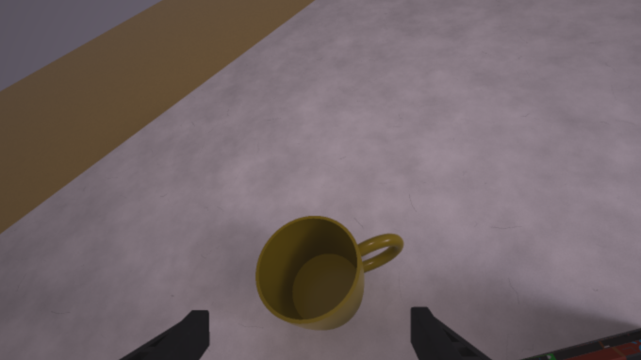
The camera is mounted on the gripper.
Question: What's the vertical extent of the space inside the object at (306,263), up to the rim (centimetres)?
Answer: Approximately 6 centimetres.

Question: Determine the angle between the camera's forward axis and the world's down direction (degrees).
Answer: Approximately 38 degrees.

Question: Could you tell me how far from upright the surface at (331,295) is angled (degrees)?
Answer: Approximately 90 degrees.

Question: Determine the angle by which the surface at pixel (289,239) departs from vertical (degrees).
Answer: Approximately 3 degrees.

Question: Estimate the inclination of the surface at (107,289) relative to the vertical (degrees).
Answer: Approximately 90 degrees.

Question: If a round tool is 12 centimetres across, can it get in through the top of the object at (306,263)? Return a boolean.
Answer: False

